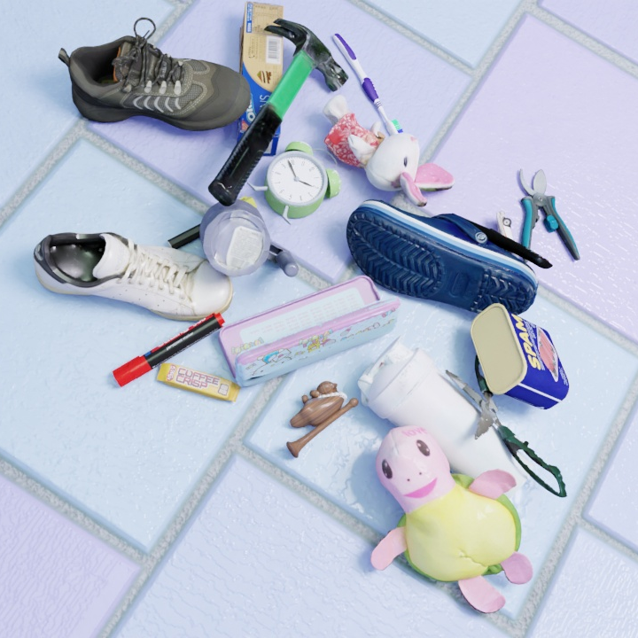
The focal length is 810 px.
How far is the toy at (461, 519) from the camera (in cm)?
91.9
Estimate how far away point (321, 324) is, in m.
0.93
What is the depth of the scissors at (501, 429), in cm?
97.5
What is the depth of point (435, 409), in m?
0.92
